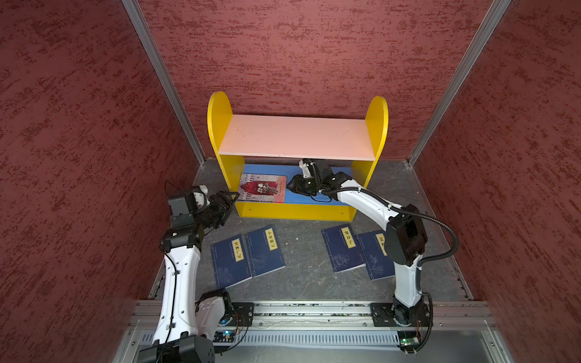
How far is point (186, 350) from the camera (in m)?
0.371
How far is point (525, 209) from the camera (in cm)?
64.8
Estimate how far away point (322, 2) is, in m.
0.711
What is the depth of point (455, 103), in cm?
93.9
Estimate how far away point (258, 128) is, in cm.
76.3
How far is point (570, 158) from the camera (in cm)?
54.3
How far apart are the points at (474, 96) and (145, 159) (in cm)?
126.7
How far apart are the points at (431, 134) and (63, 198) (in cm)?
139.0
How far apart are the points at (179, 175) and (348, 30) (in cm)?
94.4
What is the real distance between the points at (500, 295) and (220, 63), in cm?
130.1
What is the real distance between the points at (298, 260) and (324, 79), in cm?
75.0
